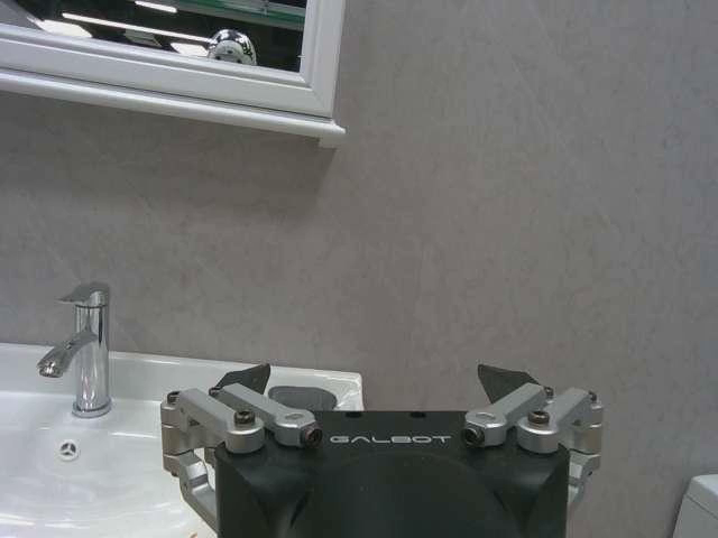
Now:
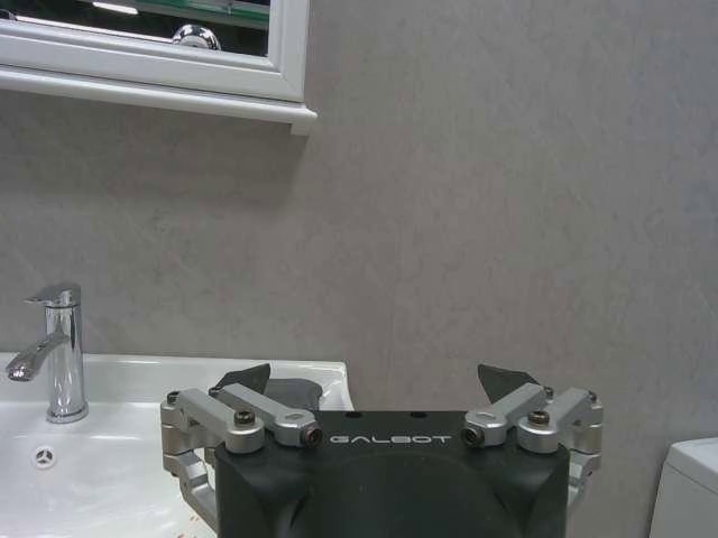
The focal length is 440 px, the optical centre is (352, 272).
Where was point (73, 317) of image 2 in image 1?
[101, 317]
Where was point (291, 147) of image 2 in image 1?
[318, 159]
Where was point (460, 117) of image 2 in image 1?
[489, 134]
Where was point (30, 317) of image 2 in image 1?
[62, 313]
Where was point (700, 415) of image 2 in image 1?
out of view
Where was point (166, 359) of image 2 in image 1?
[187, 360]
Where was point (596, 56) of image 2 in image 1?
[632, 77]
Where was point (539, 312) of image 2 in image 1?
[559, 333]
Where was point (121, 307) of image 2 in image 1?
[147, 308]
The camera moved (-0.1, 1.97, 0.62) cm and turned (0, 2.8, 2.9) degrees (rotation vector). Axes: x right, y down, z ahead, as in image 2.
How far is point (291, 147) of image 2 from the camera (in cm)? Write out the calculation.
In image 1: (318, 159)
Lens distortion: small
Without the rotation = (318, 159) rotated by (0, -2.8, -2.9) degrees = (291, 161)
Parallax in y = 161 - 147 = 14 px
Pixels from centre = 161 - 272 = -111 px
Depth = (focal length * move down - pixels from centre * move ahead) / parallax = (440 * 1.97 - (-111) * 0.62) / 14 = (866.8 - (-68.82)) / 14 = 935.62 / 14 = 66.8 cm
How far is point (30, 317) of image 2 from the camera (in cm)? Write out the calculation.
In image 1: (62, 313)
Lens distortion: small
Without the rotation = (62, 313) rotated by (0, -2.8, -2.9) degrees = (33, 330)
Parallax in y = 330 - 317 = 13 px
Pixels from centre = 330 - 272 = 58 px
Depth = (focal length * move down - pixels from centre * move ahead) / parallax = (440 * 1.97 - 58 * 0.62) / 13 = (866.8 - 35.96) / 13 = 830.84 / 13 = 63.9 cm
